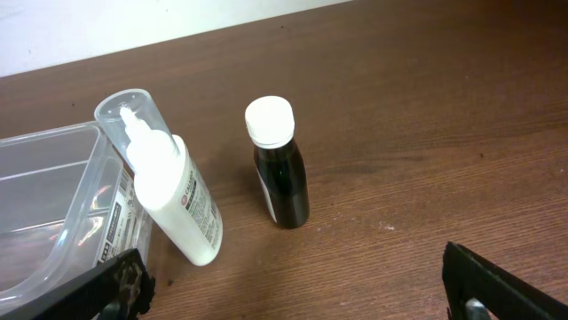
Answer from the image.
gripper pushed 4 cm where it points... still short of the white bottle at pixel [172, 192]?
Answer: Yes
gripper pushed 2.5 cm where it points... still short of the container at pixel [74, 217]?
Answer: Yes
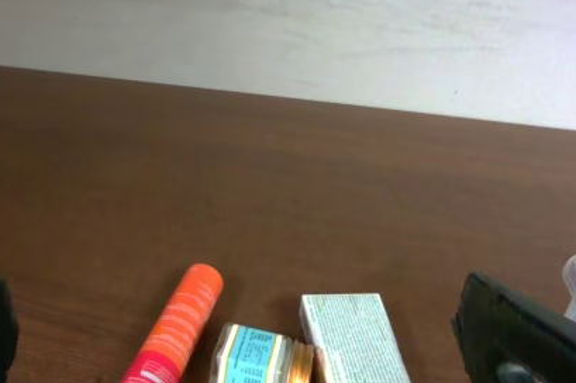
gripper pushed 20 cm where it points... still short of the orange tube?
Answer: No
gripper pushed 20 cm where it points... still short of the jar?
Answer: No
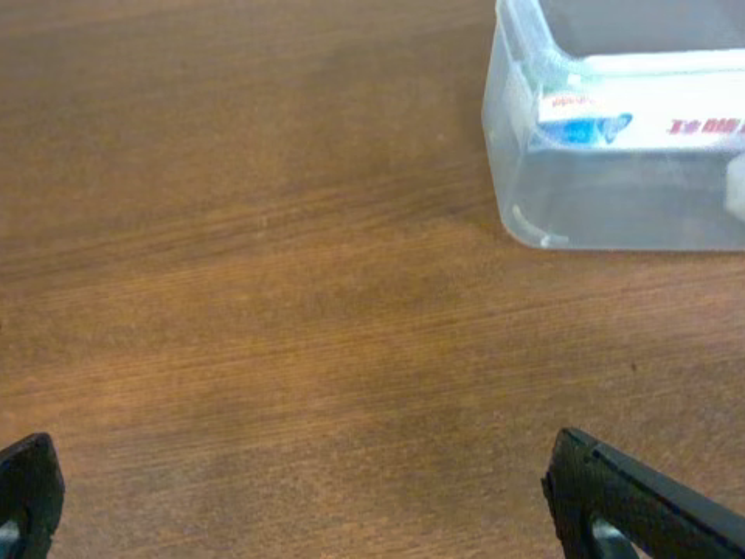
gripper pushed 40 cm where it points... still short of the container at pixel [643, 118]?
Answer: No
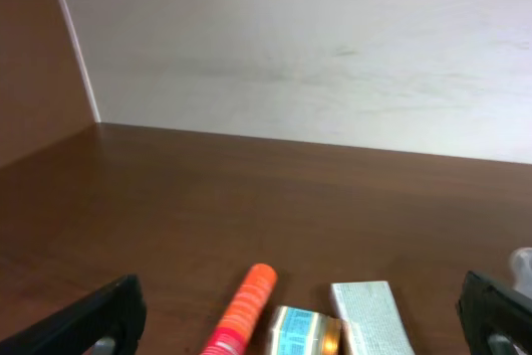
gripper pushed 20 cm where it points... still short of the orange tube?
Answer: No
